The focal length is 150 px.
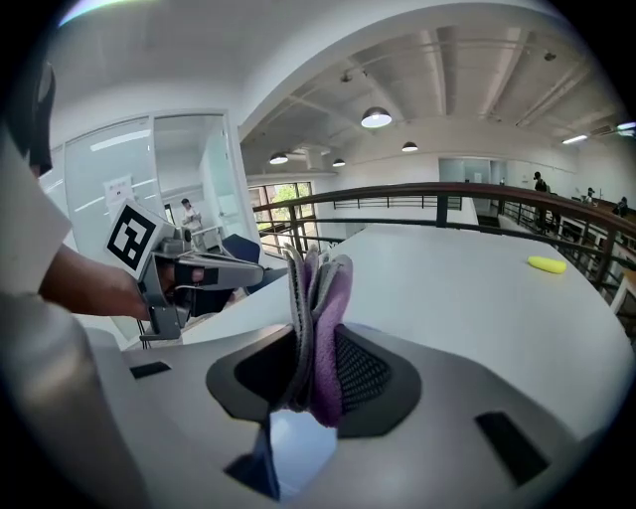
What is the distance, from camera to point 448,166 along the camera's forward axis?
419.7 centimetres

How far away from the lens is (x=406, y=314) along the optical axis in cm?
23.6

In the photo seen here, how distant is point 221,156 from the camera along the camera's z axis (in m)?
1.64

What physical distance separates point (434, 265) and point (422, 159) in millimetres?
6567

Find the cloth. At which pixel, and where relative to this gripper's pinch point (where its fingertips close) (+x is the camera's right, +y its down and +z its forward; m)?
(320, 319), offset (0.008, -0.005, -0.008)

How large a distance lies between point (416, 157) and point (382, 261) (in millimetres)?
6590

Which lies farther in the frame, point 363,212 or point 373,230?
point 363,212

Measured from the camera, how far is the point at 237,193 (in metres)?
1.79

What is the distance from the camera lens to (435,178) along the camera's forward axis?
15.001 feet

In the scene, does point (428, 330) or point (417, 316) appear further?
point (417, 316)

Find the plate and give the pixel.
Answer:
(295, 448)

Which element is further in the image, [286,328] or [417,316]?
[417,316]

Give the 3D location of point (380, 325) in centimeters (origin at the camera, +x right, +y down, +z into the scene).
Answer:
(10.5, 12.8, 22.9)

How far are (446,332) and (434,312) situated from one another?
0.158ft

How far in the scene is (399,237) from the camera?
61.0 cm

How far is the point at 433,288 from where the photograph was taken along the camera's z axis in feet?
0.92

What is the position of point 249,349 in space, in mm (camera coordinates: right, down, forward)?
(-35, 51, 65)

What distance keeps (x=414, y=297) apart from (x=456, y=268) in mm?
191

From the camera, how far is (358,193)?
100.2 cm
